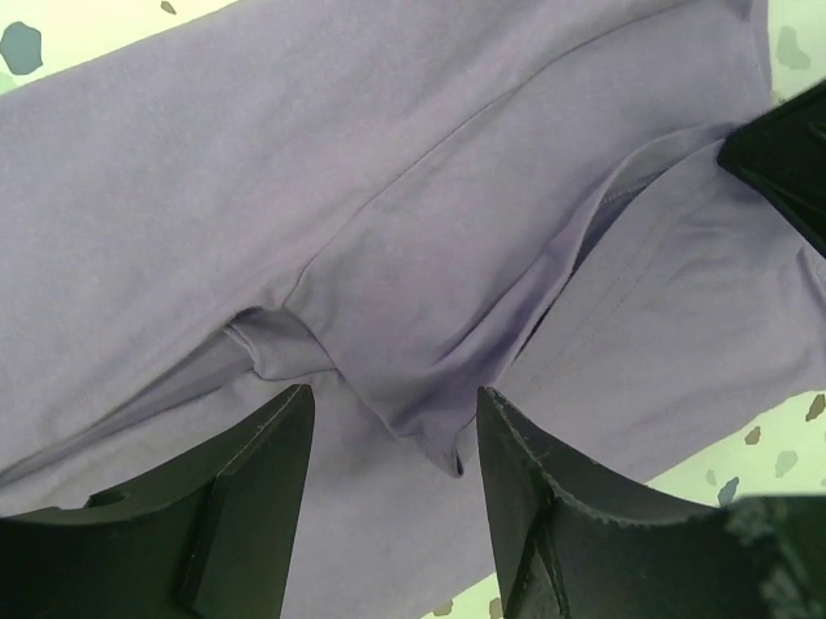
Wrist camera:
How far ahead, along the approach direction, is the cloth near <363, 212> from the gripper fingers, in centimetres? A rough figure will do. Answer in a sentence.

Moving straight along its axis, the tool tip reaches the level of the cloth near <363, 212> after 7 centimetres.

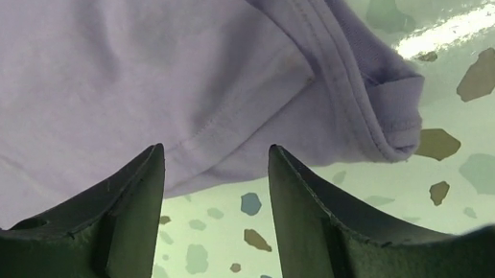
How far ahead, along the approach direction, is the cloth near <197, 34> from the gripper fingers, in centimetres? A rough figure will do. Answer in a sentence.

Moving straight along its axis, the tool tip reaches the level of the cloth near <197, 34> after 5 centimetres.

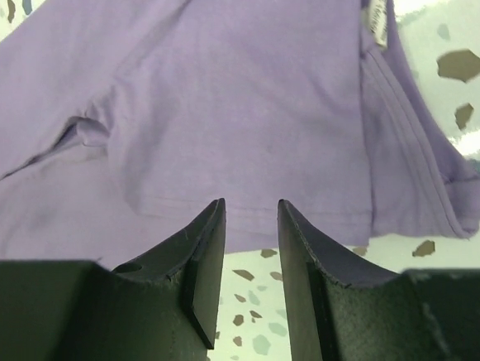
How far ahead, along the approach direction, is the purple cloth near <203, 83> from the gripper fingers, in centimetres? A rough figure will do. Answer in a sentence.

Moving straight along its axis, the tool tip reaches the level of the purple cloth after 11 centimetres.

